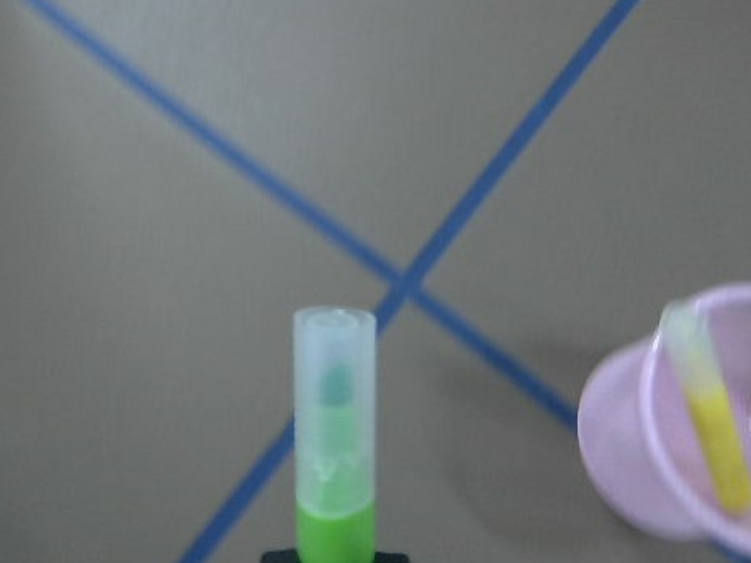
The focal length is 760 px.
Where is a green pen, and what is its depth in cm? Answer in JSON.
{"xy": [336, 347], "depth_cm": 15.9}
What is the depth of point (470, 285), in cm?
40.6
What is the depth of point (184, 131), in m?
0.484
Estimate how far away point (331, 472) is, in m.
0.158
